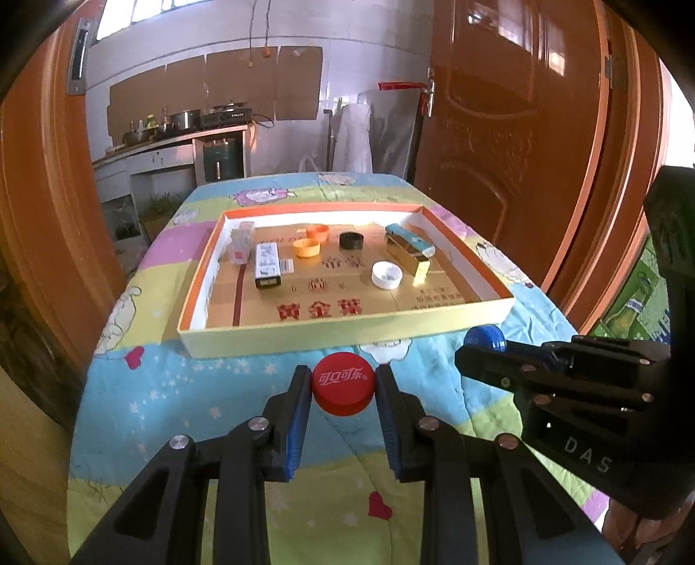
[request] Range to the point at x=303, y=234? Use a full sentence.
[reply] From the viewpoint of this photo, the point at x=303, y=234 is 13.6 in away.
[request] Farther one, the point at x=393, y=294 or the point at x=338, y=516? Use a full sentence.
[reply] Comparing the point at x=338, y=516 and the point at x=393, y=294, the more distant object is the point at x=393, y=294.
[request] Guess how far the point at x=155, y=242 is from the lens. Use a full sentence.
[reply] The estimated depth of the point at x=155, y=242 from the camera is 12.6 in.
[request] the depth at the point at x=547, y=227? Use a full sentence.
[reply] Seen from the camera, the point at x=547, y=227 lies at a depth of 19.2 in.
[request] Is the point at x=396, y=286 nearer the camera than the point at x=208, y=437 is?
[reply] no
